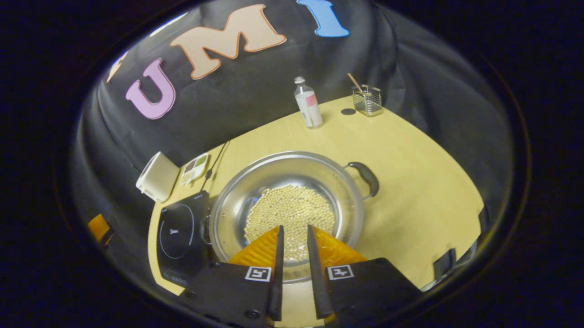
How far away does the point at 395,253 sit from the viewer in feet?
0.505

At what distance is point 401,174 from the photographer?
24.9cm

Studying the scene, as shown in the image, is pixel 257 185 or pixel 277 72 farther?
pixel 277 72

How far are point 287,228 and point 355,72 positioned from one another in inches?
26.53

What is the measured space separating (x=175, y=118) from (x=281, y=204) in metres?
0.579

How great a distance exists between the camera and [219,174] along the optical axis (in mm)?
465

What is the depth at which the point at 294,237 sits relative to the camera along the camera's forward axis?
24.4cm

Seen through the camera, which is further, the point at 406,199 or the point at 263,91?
the point at 263,91

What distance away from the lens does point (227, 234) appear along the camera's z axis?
239 mm

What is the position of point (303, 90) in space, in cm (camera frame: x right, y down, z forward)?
(3.0, -24.8, 36.2)

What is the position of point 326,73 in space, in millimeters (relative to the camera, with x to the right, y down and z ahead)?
(134, -417, 446)

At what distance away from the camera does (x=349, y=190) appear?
0.207m

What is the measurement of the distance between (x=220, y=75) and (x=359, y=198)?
0.570m

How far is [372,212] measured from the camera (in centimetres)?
22.6

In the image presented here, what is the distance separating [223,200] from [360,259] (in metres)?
0.271

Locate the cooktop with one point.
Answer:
(175, 237)

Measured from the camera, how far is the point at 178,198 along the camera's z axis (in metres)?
0.447

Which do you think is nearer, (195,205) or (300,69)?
(195,205)
